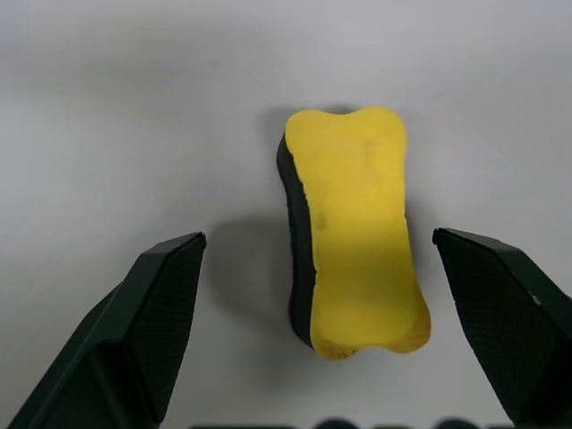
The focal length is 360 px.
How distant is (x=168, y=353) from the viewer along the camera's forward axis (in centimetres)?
7.4

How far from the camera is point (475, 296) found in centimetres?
8.3

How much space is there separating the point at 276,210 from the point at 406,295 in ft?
0.15

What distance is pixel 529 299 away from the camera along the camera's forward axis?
66 mm

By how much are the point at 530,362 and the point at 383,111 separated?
0.07 meters

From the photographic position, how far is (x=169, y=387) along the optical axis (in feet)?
0.24

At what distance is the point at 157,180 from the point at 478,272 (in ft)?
0.31

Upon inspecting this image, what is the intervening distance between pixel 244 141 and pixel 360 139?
0.04 meters

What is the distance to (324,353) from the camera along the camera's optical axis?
0.09 m

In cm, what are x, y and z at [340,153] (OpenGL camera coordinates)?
(1.6, 1.7, -10.2)

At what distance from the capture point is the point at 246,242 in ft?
0.37

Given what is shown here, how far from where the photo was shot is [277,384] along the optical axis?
106 mm

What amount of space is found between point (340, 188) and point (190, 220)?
0.156 feet

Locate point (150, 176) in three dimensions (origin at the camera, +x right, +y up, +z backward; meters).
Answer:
(-0.043, 0.012, -0.112)

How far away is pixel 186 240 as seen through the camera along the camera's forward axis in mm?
89

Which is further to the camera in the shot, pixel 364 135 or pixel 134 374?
pixel 364 135

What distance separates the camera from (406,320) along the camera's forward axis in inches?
3.80

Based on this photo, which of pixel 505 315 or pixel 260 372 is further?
pixel 260 372

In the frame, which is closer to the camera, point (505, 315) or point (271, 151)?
point (505, 315)

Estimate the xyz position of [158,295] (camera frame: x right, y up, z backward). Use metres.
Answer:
(-0.025, -0.016, -0.069)
